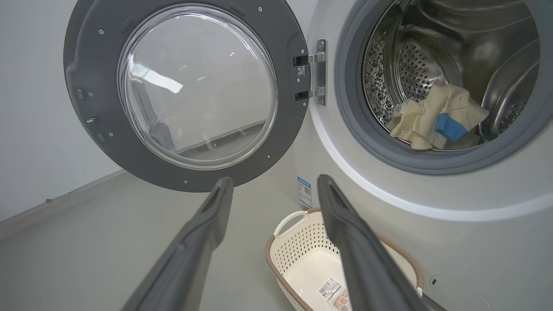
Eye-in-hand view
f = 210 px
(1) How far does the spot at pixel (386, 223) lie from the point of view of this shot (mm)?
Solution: about 448 mm
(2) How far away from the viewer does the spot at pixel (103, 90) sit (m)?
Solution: about 0.343 m
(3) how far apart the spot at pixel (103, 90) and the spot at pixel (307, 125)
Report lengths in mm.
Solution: about 418 mm
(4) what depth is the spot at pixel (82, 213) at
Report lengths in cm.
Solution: about 87.0 cm
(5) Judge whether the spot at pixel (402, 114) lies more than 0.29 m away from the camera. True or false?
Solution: true
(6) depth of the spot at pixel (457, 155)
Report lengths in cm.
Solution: about 31.2 cm
